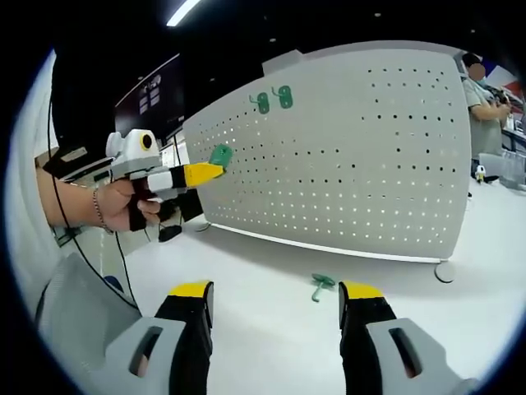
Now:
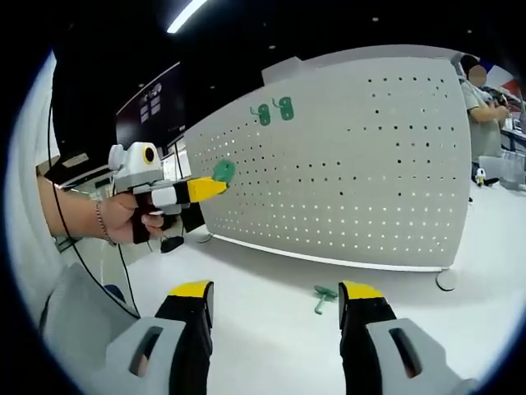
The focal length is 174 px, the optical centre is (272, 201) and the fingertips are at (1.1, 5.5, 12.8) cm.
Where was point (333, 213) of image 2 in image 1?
[331, 201]
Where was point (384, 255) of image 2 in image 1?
[382, 244]
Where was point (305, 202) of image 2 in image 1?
[303, 190]
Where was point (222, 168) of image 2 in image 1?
[219, 152]
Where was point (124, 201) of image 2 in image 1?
[121, 187]
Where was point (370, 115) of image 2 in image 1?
[369, 104]
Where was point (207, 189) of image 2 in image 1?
[203, 173]
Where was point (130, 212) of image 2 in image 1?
[127, 199]
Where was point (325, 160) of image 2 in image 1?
[323, 147]
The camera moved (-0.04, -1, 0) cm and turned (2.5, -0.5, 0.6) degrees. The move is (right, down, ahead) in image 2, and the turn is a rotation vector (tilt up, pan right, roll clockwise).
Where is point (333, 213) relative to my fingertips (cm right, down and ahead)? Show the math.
Same point in image 1: (331, 201)
Lens distortion: small
Corrected for the turn = (331, 201) rotated by (-2.5, 0.5, -0.6) degrees = (333, 208)
Parallax in y = 208 - 213 = -5 px, too small to triangulate
Depth ≈ 30.7 cm
Right of the camera ≈ 11.1 cm
Down from the camera ≈ 2.2 cm
Offset = (right, down, depth) - fingertips = (11.1, 2.2, 30.7) - (1.1, 5.5, 12.8) = (10.0, -3.3, 17.9) cm
Would the fingertips close on that exact spot? no
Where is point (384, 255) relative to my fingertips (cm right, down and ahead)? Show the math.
Same point in image 1: (382, 244)
Lens distortion: too large to triangulate
Depth ≈ 26.9 cm
Right of the camera ≈ 21.1 cm
Down from the camera ≈ 10.2 cm
Offset = (right, down, depth) - fingertips = (21.1, 10.2, 26.9) - (1.1, 5.5, 12.8) = (20.0, 4.7, 14.1) cm
Would the fingertips close on that exact spot? no
